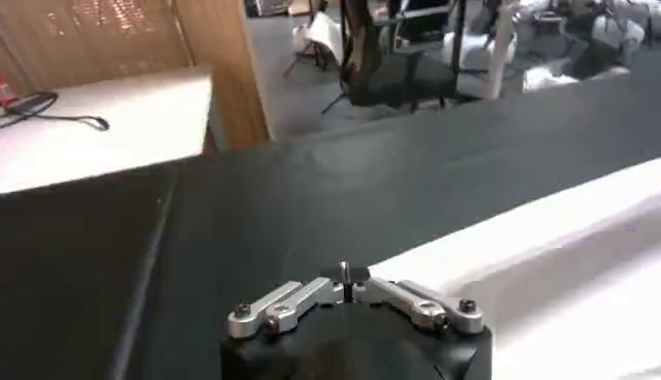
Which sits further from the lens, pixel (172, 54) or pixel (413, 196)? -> pixel (172, 54)
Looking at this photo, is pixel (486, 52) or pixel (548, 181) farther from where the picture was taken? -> pixel (486, 52)
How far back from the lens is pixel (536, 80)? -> 1967 mm
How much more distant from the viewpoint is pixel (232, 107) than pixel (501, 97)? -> 502 mm
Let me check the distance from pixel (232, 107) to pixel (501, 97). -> 817 mm
